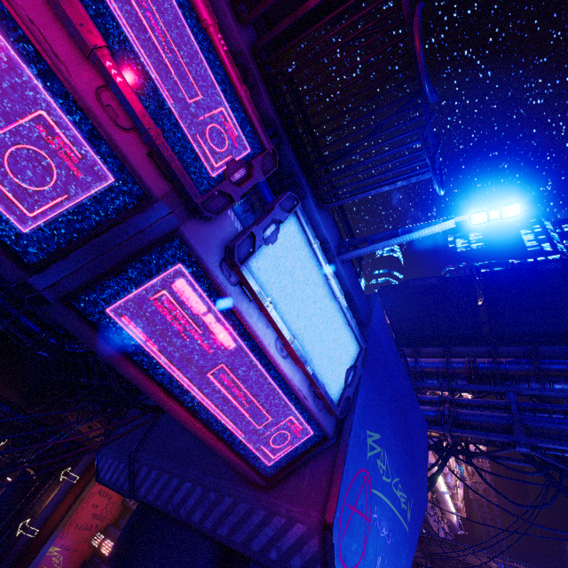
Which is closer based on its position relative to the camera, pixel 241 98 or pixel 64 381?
pixel 241 98

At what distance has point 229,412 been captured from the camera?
14.4 ft

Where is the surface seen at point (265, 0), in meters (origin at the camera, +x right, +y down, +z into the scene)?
(-0.26, -4.02, 4.02)

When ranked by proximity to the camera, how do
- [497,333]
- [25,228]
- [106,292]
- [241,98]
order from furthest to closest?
[497,333] → [241,98] → [106,292] → [25,228]

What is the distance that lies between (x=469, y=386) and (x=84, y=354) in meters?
18.1

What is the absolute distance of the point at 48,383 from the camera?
2314 cm

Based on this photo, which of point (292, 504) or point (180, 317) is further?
point (292, 504)

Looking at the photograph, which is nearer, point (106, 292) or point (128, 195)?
point (128, 195)

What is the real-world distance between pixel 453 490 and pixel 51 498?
1359 inches

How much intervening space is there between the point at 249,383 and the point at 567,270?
1355 cm

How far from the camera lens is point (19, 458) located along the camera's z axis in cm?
3206

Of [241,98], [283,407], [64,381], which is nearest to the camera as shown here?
[241,98]

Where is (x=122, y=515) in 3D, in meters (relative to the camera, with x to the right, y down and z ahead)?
(-14.61, 20.96, 25.75)

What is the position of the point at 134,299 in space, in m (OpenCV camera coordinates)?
(-1.73, 0.18, 3.29)

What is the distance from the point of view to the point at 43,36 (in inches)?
89.4

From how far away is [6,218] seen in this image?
264cm

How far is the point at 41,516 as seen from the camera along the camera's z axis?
22984mm

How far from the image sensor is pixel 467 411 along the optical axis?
42.3 feet

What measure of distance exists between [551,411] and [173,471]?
49.0 ft

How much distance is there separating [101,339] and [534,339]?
56.0 feet

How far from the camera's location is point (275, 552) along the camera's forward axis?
4949mm

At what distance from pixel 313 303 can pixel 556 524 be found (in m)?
101

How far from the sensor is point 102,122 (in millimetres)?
2580
